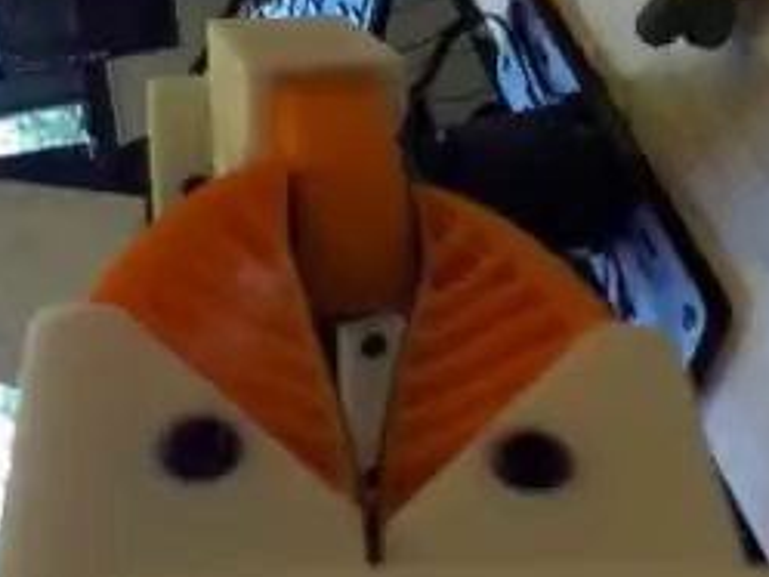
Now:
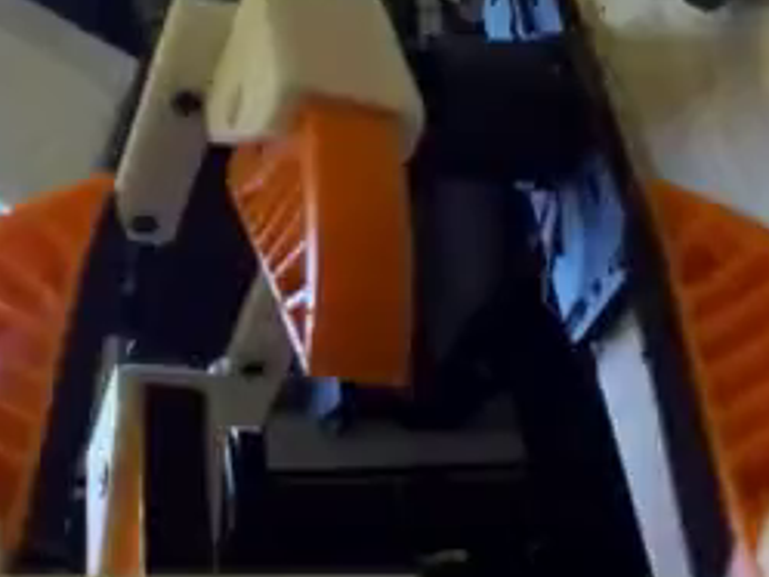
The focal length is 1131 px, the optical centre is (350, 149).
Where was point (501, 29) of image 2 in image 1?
[520, 96]
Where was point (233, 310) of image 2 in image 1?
hidden
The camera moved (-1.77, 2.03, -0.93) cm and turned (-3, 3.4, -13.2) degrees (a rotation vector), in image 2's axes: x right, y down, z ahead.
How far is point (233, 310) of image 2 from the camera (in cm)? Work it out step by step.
Match in image 1: hidden, so can't triangulate
Depth ≈ 31.6 cm
